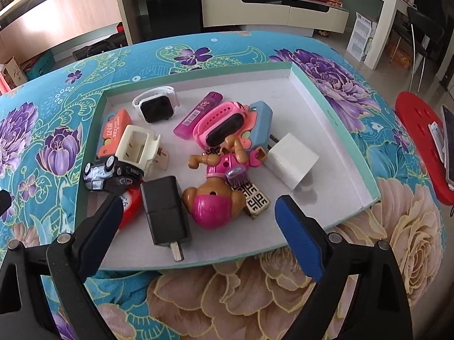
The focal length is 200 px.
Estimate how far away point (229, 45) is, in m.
0.347
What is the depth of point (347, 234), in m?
0.139
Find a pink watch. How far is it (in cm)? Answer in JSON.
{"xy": [221, 125], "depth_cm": 18.6}
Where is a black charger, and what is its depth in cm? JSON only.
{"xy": [165, 212], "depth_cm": 14.0}
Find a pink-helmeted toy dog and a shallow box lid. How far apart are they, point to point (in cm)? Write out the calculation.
Pink-helmeted toy dog: at (214, 201), depth ≈ 13.8 cm
Shallow box lid: at (337, 129), depth ≈ 19.5 cm
Difference across the image ≈ 16.6 cm
Depth difference = 19.5 - 13.8 = 5.7 cm
Total distance = sqrt(difference across the image^2 + depth difference^2) = sqrt(16.6^2 + 5.7^2) = 17.6 cm
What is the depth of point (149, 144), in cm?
19.8
